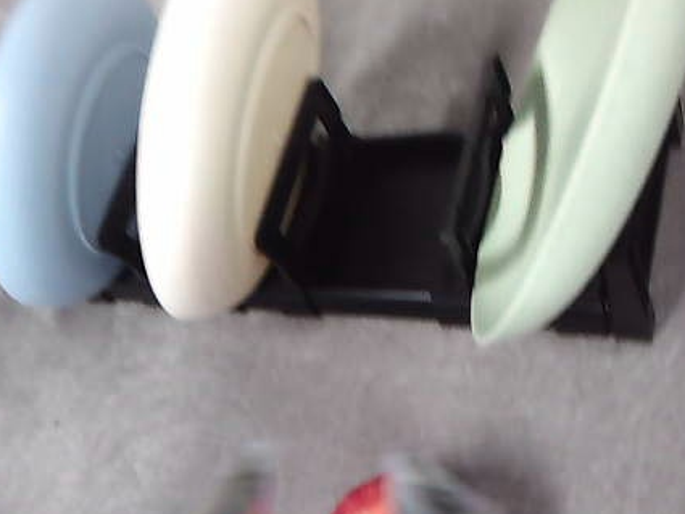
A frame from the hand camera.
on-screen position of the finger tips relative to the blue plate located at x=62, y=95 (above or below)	below
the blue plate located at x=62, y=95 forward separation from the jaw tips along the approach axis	10.1 in
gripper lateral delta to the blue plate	left 5.1 in
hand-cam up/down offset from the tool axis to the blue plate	up 1.9 in
